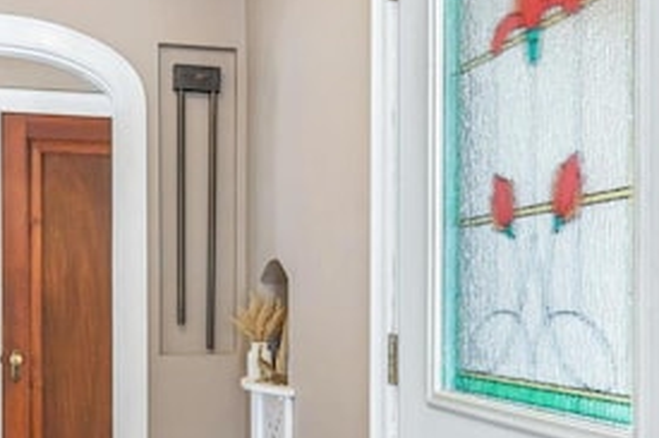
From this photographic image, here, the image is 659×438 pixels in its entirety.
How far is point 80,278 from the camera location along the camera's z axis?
372cm

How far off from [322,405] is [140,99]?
1.40m

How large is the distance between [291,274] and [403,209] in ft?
2.58

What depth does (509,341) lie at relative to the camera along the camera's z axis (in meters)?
1.32

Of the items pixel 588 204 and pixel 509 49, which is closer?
pixel 588 204

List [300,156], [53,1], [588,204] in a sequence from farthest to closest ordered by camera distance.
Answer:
[53,1], [300,156], [588,204]

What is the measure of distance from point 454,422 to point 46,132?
2.91m

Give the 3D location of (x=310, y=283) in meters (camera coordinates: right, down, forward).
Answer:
(-0.06, 0.19, 2.21)

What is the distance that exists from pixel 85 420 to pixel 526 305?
2.99 metres

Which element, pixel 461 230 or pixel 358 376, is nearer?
pixel 461 230

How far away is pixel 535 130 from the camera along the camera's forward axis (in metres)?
1.29

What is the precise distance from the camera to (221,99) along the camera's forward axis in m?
2.96

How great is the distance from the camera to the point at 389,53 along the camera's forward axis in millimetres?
1750

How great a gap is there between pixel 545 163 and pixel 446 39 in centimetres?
42

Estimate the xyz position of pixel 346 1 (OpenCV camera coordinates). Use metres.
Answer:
(0.03, -0.53, 2.03)

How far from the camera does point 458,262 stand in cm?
150

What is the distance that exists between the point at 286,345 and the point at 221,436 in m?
0.58

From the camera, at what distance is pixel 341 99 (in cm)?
203

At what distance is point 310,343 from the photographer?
218cm

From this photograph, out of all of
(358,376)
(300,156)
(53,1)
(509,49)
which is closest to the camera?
(509,49)

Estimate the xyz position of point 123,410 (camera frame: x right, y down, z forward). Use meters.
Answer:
(-0.75, 0.70, 2.67)

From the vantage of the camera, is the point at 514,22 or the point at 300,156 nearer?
the point at 514,22

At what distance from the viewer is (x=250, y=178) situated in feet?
9.47
